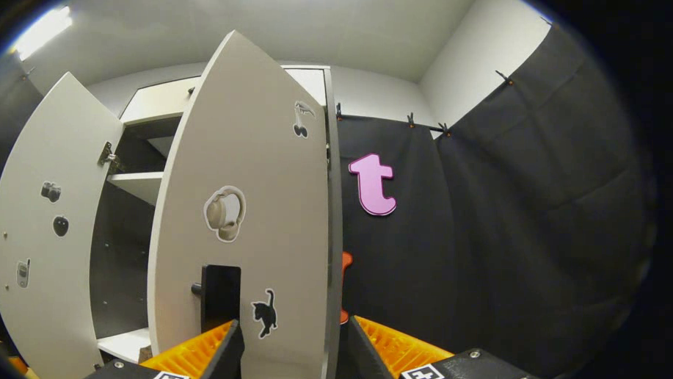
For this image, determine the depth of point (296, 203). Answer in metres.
0.292 metres
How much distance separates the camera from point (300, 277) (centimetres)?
26.7 centimetres
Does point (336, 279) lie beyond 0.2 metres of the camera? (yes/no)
yes
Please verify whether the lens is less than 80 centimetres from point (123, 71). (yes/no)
no
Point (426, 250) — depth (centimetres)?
78.8 centimetres
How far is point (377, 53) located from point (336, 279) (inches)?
78.3 inches
